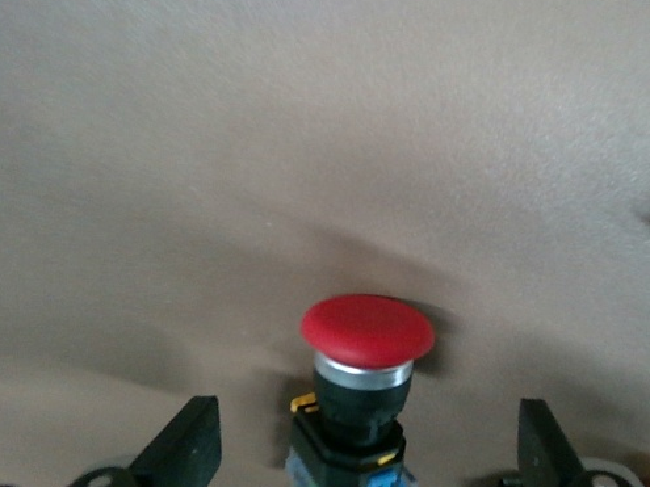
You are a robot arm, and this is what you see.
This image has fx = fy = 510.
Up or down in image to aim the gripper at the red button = up
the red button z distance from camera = 0.142 m
